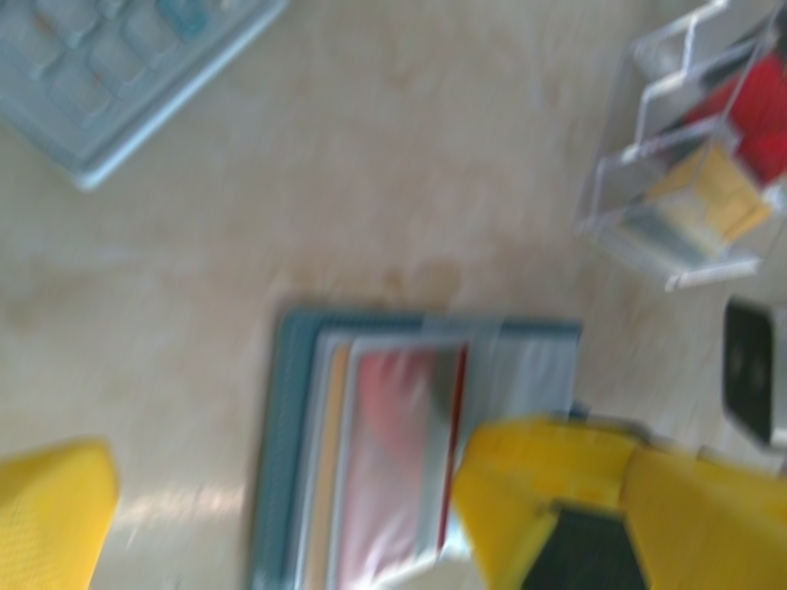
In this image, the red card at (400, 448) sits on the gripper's right.
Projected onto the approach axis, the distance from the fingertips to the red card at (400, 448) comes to 6.9 cm.
